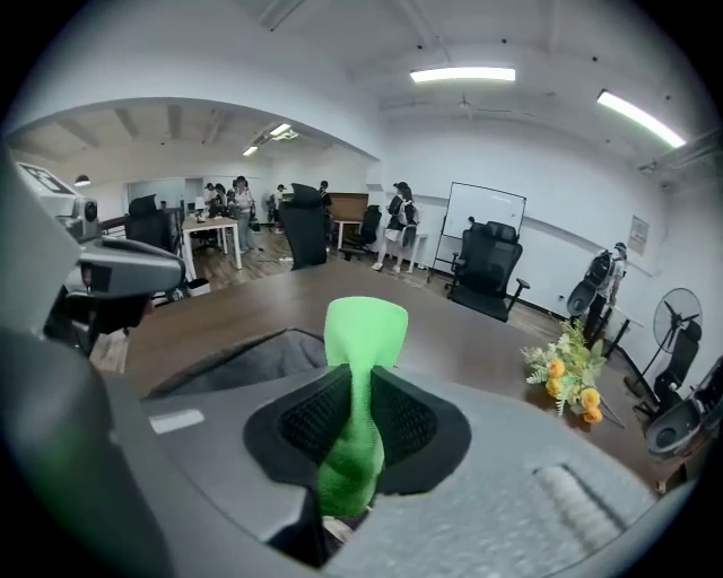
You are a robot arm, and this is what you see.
camera-to-backpack at (243, 362) distance	19.1 cm
deeper object, the point at (356, 273) vs the point at (203, 253)	The point at (203, 253)
camera range to the point at (409, 351)	32.0 cm
the point at (337, 229) observed depth	408.5 cm
distance from camera to the point at (290, 413)	6.2 cm
